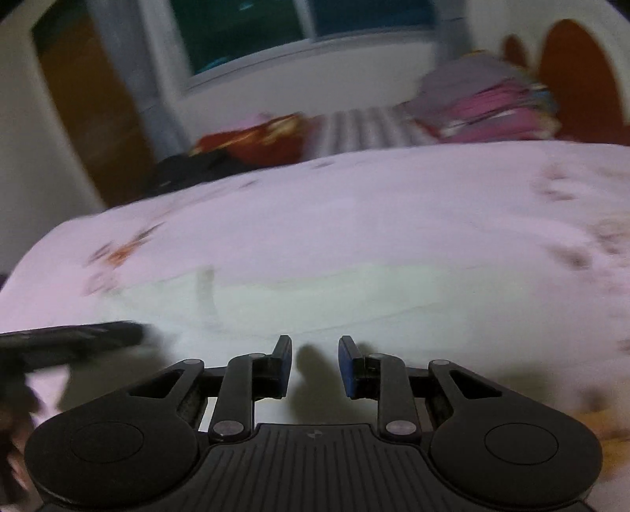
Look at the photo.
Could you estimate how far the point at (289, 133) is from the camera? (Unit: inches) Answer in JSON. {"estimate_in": 41.3}
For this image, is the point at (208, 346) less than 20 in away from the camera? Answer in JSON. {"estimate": true}
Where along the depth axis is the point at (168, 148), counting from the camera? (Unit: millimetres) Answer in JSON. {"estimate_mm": 1592}
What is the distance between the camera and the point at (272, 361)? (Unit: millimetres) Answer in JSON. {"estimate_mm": 97}
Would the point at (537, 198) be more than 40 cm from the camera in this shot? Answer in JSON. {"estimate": false}
